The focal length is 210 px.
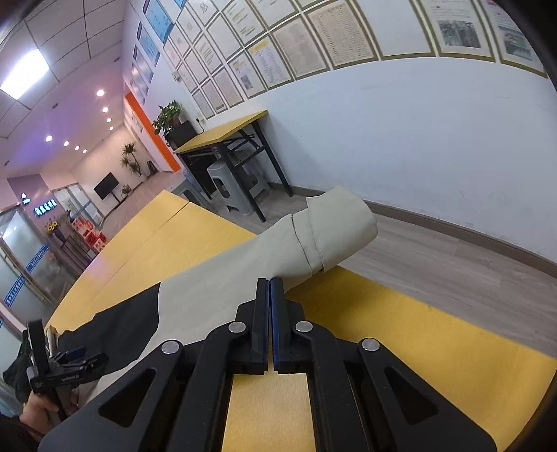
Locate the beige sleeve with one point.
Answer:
(313,240)

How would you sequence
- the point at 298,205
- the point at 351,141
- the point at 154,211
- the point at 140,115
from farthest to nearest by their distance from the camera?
the point at 140,115
the point at 298,205
the point at 351,141
the point at 154,211

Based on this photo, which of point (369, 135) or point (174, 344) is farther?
point (369, 135)

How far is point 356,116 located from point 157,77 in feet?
8.250

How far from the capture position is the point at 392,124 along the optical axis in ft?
2.427

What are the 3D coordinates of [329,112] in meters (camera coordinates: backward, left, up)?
(-0.954, -0.321, 0.608)

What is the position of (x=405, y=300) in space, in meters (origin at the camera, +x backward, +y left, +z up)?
(-0.180, -0.144, -0.074)

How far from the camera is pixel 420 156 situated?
2.415 ft

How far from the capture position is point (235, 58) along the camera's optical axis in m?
1.053

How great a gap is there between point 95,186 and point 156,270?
7.234 m

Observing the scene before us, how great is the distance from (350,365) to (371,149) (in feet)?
3.606

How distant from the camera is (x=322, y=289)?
9.30 inches

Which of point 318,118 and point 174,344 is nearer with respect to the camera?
point 174,344

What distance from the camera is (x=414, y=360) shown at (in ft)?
0.435

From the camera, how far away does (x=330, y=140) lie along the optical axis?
1099mm

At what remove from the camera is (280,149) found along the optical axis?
1.493m

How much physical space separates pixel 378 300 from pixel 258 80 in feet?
4.503

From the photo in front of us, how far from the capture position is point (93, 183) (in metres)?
5.117
